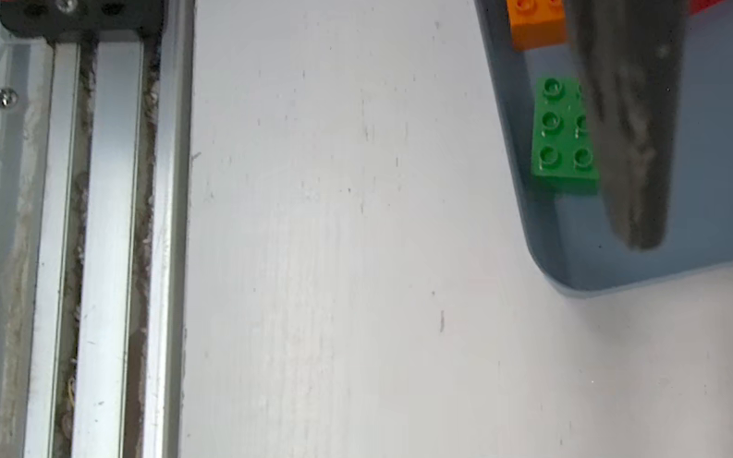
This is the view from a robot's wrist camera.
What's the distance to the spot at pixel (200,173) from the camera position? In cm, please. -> 34.6 centimetres
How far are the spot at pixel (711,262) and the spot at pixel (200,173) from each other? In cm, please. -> 25.1 centimetres
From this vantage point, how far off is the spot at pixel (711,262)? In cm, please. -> 26.8 centimetres
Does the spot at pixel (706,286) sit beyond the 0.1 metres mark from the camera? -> yes
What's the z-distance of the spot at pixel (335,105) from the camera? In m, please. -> 0.341 metres
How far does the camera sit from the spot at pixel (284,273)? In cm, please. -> 32.0 centimetres
